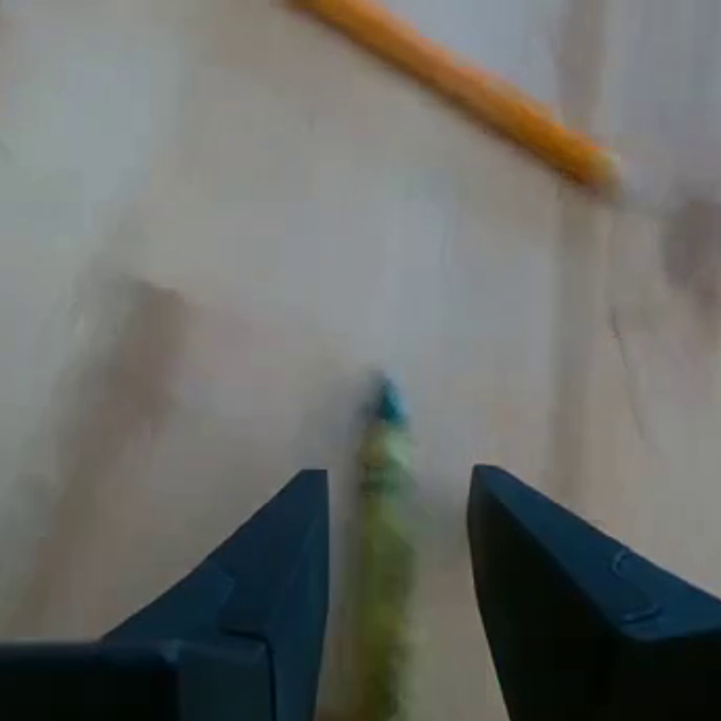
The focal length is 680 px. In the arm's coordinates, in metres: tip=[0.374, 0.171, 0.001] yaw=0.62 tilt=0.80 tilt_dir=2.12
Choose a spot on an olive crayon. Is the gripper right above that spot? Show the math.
Olive crayon: pixel (380, 550)
Going straight down, the gripper lands at: (391, 502)
Gap right in the picture ≈ -0.002 m
Gap up in the picture ≈ -0.007 m
Picture right, in the arm's axes = (cos(yaw), sin(yaw)) = (cos(0.62), sin(0.62)) = (0.814, 0.581)
Picture up, in the arm's axes = (-sin(yaw), cos(yaw)) = (-0.581, 0.814)
Move = gap right × picture right + gap up × picture up = -0.002 × (0.814, 0.581) + (-0.007) × (-0.581, 0.814) = (0.002, -0.007) m
Target = tip + move = (0.374, 0.171) + (0.002, -0.007) = (0.376, 0.164) m
Length of the move = √(0.002² + (-0.007)²) = 0.007 m
Lined up (within 0.02 m)? 0.007 < 0.02, so yes
